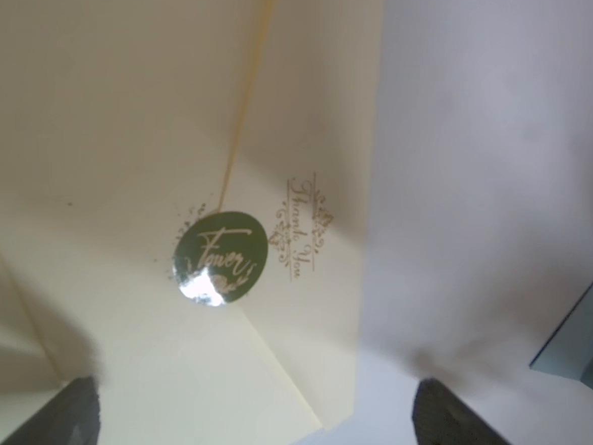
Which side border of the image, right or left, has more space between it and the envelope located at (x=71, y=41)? right
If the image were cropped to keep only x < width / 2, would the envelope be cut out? no
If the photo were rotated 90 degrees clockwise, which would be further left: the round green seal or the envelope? the round green seal
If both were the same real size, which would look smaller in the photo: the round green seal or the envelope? the round green seal
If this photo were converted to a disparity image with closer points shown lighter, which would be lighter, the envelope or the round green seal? the envelope
